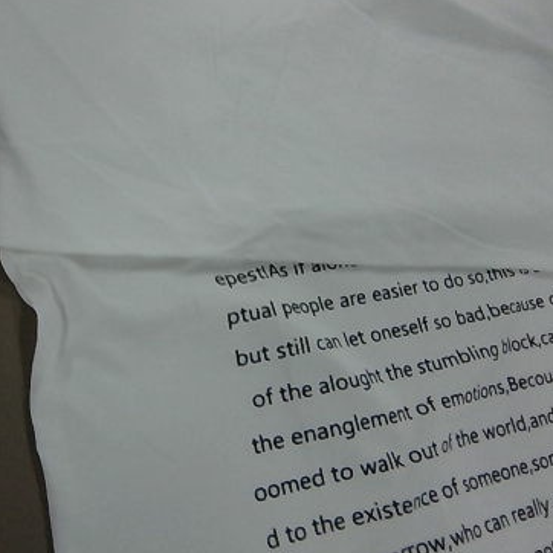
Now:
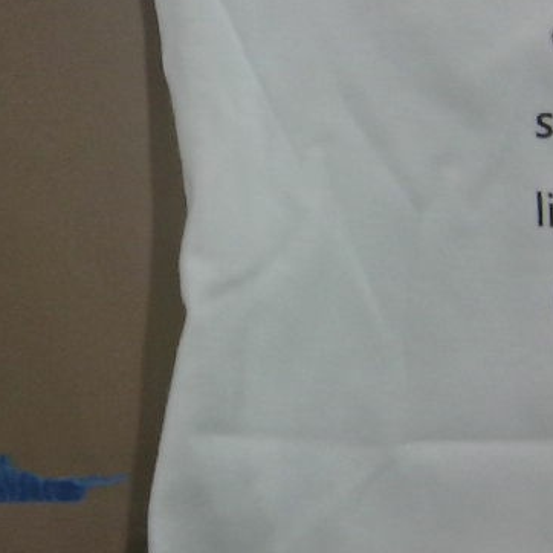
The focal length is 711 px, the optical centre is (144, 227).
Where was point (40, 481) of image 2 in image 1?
out of view
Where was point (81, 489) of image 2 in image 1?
out of view
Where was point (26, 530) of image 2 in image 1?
out of view
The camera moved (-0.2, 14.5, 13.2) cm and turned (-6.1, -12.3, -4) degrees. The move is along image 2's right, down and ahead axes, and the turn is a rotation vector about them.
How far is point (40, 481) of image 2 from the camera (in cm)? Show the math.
In image 1: out of view, so can't triangulate
Depth ≈ 15.1 cm
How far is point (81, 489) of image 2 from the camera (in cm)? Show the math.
In image 1: out of view, so can't triangulate
Depth ≈ 15.2 cm
